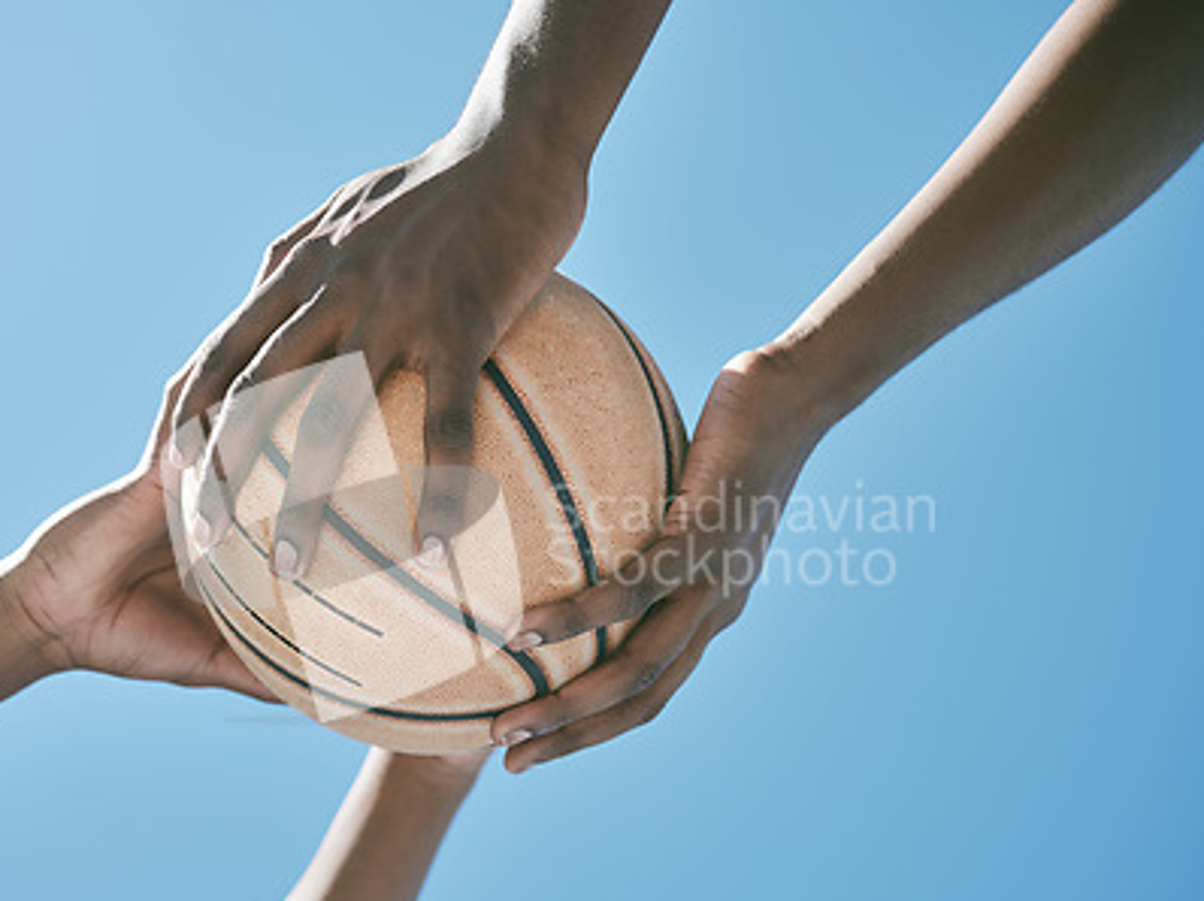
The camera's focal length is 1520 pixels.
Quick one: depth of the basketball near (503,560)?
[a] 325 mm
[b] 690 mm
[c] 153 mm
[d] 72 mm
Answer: b
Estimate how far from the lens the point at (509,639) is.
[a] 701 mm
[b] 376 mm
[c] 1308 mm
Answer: a
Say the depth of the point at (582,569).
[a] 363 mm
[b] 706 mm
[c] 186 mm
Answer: b
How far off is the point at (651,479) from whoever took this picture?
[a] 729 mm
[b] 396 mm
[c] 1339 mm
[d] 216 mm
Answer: a
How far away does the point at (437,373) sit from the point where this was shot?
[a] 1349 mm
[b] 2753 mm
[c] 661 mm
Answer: c
